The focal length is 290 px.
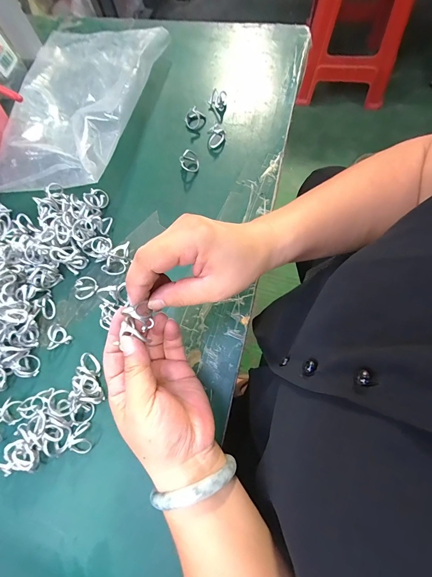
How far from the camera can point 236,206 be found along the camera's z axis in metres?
0.36

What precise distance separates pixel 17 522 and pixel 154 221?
1.126ft

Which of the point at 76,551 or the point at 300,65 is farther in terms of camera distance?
the point at 300,65

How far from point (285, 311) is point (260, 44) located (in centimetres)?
41.2

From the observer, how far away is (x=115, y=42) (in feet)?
1.39

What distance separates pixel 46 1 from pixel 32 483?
2030 mm

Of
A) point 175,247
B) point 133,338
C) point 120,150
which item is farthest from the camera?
point 120,150

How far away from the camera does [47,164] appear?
14.35 inches

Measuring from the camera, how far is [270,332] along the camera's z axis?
0.31m

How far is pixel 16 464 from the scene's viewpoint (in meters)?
0.28

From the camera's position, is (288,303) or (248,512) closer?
(248,512)

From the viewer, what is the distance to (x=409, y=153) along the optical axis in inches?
10.90

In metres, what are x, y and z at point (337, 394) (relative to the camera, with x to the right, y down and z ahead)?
(0.072, 0.063, 0.173)

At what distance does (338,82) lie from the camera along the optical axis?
4.094 ft

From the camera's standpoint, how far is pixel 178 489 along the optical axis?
201mm

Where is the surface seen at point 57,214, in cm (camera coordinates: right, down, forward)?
(-20.1, -9.4, 36.9)

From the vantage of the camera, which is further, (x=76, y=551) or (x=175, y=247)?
(x=76, y=551)

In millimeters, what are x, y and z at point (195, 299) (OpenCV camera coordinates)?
(-15, 8, 221)

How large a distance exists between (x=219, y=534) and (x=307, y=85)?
1.56 m

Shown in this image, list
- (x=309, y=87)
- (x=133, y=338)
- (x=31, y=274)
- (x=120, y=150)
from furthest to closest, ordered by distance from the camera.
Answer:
(x=309, y=87) → (x=120, y=150) → (x=31, y=274) → (x=133, y=338)

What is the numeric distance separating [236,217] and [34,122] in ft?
1.03

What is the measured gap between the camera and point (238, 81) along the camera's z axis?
42.3cm

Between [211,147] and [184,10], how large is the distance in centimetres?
180.7
